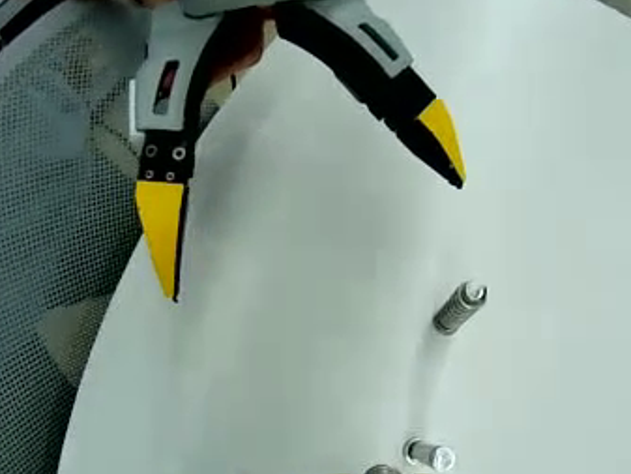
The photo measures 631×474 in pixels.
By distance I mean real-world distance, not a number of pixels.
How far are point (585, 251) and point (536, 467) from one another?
0.543 feet

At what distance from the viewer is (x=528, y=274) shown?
244 millimetres

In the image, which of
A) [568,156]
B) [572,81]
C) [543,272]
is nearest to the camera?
[543,272]

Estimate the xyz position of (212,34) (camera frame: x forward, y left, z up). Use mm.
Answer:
(162, 50, 94)

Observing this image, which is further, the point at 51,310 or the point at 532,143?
the point at 532,143

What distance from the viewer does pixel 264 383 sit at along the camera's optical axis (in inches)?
8.72

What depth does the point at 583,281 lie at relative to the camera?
0.784ft

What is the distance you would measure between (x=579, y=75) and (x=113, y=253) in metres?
0.50

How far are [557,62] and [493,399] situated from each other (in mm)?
379

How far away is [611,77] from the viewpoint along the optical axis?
0.35 meters

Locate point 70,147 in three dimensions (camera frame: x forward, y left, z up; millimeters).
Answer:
(259, 192, 75)

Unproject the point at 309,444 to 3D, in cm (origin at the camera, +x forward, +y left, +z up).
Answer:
(20.3, 0.7, -11.7)

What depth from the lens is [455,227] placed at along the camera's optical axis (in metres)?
0.26

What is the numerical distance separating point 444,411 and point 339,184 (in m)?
0.17

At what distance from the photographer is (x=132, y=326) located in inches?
9.51

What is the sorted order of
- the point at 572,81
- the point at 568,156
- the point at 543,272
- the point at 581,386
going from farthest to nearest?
1. the point at 572,81
2. the point at 568,156
3. the point at 543,272
4. the point at 581,386

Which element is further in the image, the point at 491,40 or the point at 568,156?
the point at 491,40

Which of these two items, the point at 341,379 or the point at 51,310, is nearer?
the point at 341,379

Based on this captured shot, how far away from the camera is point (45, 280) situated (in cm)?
25.3

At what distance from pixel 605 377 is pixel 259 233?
26.2 centimetres

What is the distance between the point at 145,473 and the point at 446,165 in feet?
0.84

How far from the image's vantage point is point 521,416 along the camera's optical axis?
0.20 m

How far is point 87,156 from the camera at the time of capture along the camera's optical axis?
27.3 centimetres
